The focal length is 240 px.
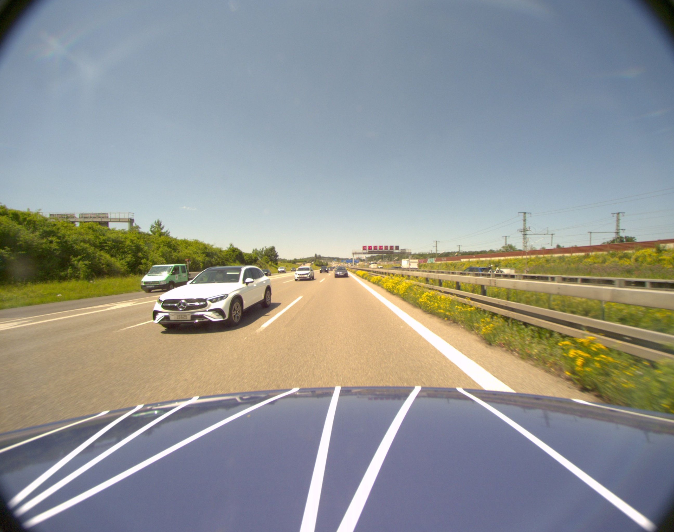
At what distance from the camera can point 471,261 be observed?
61.9 metres

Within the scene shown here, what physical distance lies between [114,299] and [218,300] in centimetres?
1374

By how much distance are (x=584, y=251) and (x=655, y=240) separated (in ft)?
26.7

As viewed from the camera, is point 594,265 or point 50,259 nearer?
point 50,259

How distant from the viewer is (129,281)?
22.2 metres

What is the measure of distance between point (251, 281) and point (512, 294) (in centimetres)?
695

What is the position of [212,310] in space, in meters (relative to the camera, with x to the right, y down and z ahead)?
(-3.06, 1.01, 5.77)

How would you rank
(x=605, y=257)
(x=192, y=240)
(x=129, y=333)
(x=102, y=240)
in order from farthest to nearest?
(x=192, y=240)
(x=605, y=257)
(x=102, y=240)
(x=129, y=333)

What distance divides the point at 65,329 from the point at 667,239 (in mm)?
47853

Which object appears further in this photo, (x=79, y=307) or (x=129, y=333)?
(x=79, y=307)

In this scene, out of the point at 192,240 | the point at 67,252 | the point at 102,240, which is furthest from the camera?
the point at 192,240

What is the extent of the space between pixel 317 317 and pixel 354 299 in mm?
3952

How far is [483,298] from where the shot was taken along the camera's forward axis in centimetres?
744

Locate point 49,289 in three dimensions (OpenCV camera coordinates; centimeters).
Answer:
(-1954, 139, 1599)

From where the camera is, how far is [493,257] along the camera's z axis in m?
56.0

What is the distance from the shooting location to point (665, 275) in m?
19.1

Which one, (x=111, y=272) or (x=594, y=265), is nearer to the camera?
(x=111, y=272)

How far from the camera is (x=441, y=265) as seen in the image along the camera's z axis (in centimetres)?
7775

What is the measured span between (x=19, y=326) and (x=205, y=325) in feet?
24.4

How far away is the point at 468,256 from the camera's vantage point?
6730cm

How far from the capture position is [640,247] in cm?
2790

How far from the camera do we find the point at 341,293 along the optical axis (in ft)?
45.3

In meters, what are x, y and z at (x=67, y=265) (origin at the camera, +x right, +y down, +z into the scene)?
(-22.57, -0.30, 19.76)
